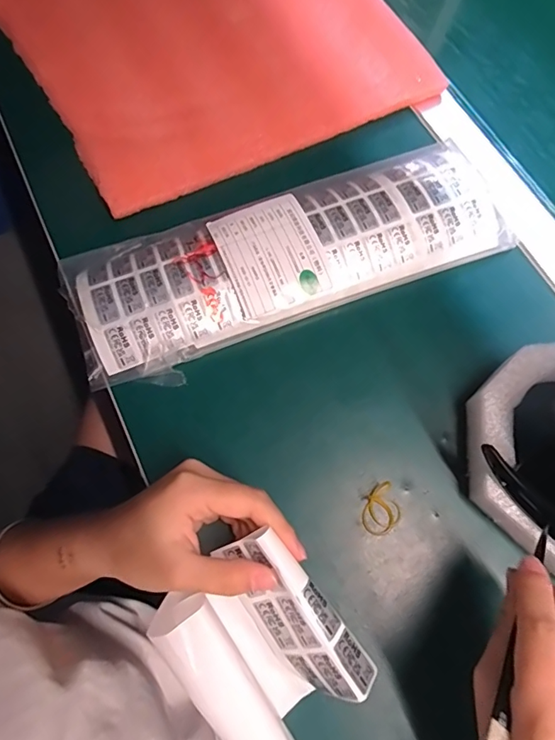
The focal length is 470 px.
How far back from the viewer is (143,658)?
365 mm

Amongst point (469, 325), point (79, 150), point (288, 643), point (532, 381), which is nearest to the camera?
point (288, 643)

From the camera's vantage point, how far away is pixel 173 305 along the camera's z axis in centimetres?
34.5

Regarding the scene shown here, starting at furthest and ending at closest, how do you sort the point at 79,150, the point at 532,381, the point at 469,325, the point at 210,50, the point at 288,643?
the point at 210,50, the point at 79,150, the point at 469,325, the point at 532,381, the point at 288,643

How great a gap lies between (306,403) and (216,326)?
3.54 inches

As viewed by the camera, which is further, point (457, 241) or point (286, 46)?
point (286, 46)

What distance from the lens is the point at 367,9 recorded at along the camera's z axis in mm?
464

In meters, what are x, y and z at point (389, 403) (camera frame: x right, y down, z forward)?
(0.084, 0.025, 0.349)

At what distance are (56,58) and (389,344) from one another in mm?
425

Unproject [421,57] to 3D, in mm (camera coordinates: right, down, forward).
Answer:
(136, -295, 439)

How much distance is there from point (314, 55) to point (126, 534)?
474 millimetres

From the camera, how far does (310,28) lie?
47.2cm

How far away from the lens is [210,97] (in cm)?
43.5

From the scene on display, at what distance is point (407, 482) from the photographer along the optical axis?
328 millimetres

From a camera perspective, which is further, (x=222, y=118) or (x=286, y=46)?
(x=286, y=46)

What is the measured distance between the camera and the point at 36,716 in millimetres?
228

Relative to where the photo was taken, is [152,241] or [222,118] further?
[222,118]

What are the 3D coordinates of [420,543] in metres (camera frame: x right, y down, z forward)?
(0.096, 0.117, 0.313)

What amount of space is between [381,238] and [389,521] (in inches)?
8.31

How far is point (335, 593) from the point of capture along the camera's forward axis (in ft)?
1.00

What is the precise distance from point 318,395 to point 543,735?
0.22m

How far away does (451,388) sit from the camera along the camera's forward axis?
346 mm

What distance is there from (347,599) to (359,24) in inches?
20.46
